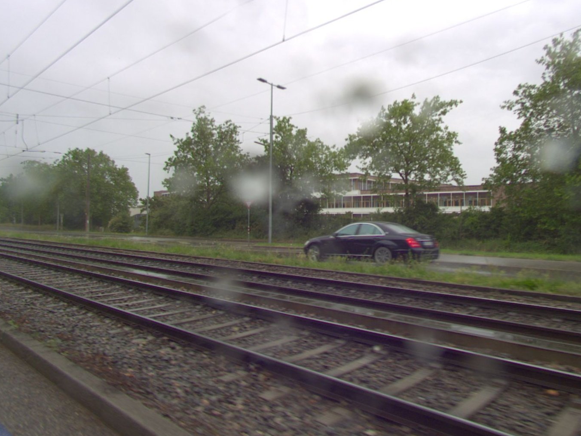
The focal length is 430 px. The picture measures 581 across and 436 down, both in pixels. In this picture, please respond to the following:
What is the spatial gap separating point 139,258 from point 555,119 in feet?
94.8

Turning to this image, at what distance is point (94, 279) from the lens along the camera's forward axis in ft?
37.2

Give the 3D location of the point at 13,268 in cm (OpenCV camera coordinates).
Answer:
(-940, 165, 1555)

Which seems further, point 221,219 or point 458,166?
point 221,219

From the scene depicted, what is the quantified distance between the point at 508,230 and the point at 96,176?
233 ft

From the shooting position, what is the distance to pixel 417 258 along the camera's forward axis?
10.9 metres

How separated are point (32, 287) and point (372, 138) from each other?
951 inches

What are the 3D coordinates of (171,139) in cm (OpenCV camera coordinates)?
(-1316, -856, 4911)

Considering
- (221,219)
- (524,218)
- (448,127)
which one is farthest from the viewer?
(221,219)

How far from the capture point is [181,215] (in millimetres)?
53275

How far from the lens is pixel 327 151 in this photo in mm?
43008

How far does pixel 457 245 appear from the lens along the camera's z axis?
12.3 meters

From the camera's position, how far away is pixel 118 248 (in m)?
21.7

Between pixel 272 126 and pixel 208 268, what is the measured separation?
31006 mm

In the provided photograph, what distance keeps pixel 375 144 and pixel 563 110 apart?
39.3 feet

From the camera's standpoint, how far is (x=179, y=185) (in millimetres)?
45663

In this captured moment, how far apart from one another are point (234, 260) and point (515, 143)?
77.4 ft

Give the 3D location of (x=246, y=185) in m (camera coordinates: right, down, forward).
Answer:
(-4.22, -3.13, 42.79)

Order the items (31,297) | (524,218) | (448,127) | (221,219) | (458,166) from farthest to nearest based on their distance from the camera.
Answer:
(221,219), (448,127), (458,166), (524,218), (31,297)

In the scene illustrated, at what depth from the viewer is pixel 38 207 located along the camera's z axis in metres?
84.1

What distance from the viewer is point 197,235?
48.3 meters

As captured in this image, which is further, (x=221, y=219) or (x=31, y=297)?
(x=221, y=219)

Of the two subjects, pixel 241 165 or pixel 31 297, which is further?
pixel 241 165
